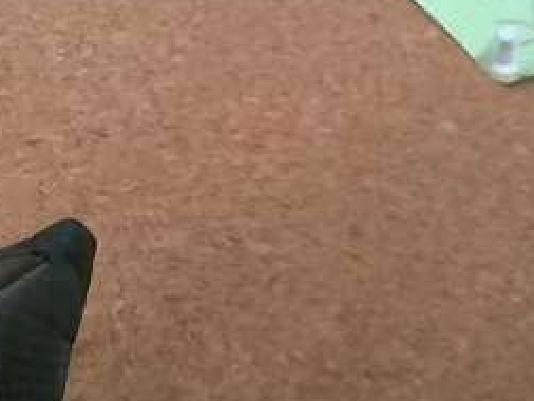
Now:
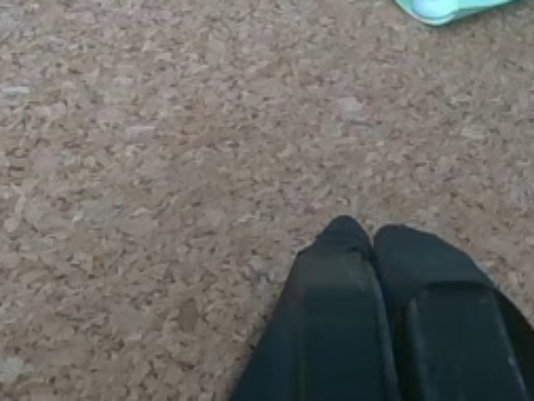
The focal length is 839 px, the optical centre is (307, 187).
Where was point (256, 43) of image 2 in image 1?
[392, 84]
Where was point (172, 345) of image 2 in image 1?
[347, 246]
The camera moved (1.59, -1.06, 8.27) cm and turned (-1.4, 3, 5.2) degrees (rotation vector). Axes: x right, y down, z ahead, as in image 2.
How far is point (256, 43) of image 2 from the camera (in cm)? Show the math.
Match in image 1: (392, 84)
Lens distortion: small
Without the rotation = (392, 84) rotated by (1.4, -3, -5.2) degrees = (337, 58)
Parallax in x = 337 - 256 = 81 px
Pixels from centre = 337 - 307 = 30 px
Depth = (focal length * move right - pixels from centre * move ahead) / parallax = (839 * 1.59 - 30 * 8.27) / 81 = (1334.01 - 248.1) / 81 = 1085.91 / 81 = 13.4 cm
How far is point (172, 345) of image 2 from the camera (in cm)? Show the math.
Match in image 1: (347, 246)
Lens distortion: small
Without the rotation = (347, 246) rotated by (1.4, -3, -5.2) degrees = (307, 224)
Parallax in x = 307 - 172 = 135 px
Pixels from centre = 307 - 307 = 0 px
Depth = (focal length * move right - pixels from centre * move ahead) / parallax = (839 * 1.59 - 0 * 8.27) / 135 = (1334.01 - 0) / 135 = 1334.01 / 135 = 9.9 cm
